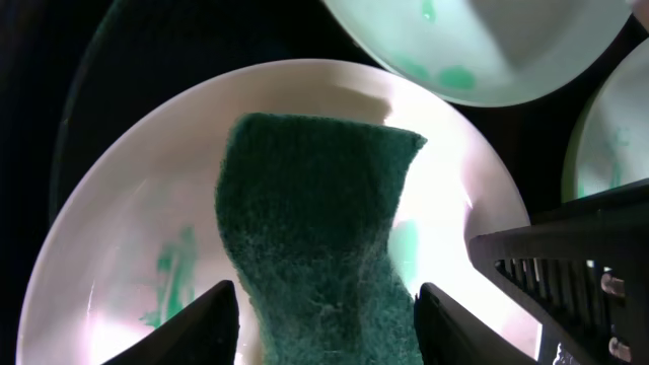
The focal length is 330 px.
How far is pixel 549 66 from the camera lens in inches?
6.06

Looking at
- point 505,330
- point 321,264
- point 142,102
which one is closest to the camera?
point 321,264

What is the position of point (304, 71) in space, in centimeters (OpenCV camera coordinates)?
(-0.8, -3.9, 11.6)

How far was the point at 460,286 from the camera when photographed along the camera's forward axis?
0.151m

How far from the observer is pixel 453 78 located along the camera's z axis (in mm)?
148

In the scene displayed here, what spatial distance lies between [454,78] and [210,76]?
0.345ft

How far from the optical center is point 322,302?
0.098m

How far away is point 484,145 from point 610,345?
0.251ft

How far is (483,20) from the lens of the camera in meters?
0.151

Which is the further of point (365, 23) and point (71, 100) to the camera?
point (365, 23)

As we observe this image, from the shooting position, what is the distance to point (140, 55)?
0.119 metres

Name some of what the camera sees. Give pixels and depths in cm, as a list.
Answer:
- dark green sponge [314, 233]: 9.8 cm

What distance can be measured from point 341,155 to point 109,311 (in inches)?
3.63

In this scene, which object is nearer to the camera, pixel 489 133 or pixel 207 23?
pixel 207 23

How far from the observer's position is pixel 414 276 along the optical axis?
0.474 ft

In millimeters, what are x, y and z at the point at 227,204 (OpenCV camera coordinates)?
(-30, 6, 99)

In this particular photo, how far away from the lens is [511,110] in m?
0.166
